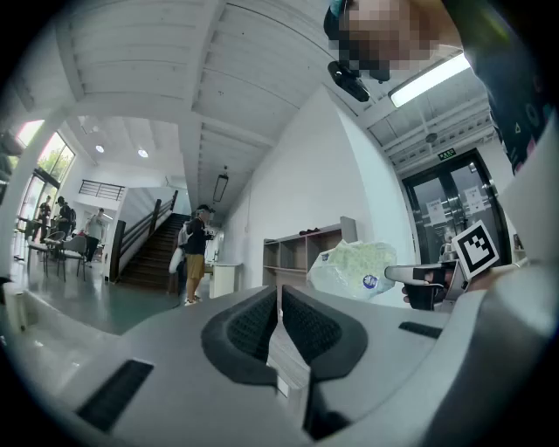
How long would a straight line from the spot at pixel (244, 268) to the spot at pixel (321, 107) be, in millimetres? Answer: Just about 2585 mm.
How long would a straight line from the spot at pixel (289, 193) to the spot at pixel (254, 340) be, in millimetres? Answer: Just about 1356 mm.
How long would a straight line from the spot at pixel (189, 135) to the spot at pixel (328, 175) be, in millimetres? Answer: Just about 2154 mm.
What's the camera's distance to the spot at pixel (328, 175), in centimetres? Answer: Approximately 91.8 cm.
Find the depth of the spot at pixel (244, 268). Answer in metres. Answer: 2.281 m.
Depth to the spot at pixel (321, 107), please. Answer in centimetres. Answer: Approximately 107.5 cm.
